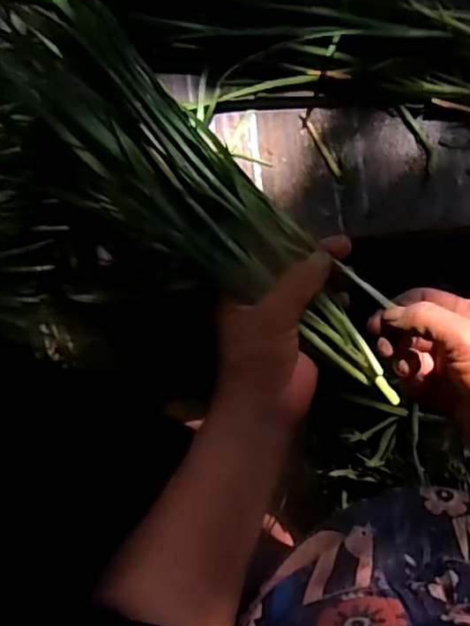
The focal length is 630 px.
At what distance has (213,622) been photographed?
32.7 cm

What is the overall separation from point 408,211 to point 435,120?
77mm

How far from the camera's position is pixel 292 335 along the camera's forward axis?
0.37 meters

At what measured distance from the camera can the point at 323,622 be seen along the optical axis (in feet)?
0.98

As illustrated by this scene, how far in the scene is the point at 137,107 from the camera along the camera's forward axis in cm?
42.3

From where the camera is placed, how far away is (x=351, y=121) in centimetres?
49.5

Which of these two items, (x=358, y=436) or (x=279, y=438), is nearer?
(x=279, y=438)

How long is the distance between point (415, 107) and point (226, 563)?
366mm

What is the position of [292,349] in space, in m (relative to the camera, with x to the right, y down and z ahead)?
(0.035, 0.023, 0.376)

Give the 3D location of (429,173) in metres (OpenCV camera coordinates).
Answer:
(0.148, -0.105, 0.471)

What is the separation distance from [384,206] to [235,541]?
27.3 centimetres

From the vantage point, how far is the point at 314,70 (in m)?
0.49

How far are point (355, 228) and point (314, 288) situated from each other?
11.3cm

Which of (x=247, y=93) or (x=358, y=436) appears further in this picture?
(x=358, y=436)

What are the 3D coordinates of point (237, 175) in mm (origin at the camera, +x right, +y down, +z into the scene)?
(3, -89, 418)

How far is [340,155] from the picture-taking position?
0.49 metres

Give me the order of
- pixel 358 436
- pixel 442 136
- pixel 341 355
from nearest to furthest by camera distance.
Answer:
pixel 341 355, pixel 442 136, pixel 358 436

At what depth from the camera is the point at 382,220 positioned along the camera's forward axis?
480 millimetres

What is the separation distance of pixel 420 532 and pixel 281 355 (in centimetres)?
13.3

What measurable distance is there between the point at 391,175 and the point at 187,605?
13.31 inches

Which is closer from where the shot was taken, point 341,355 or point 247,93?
point 341,355

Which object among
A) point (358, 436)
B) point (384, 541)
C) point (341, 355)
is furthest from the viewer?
point (358, 436)

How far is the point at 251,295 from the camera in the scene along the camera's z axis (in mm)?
410
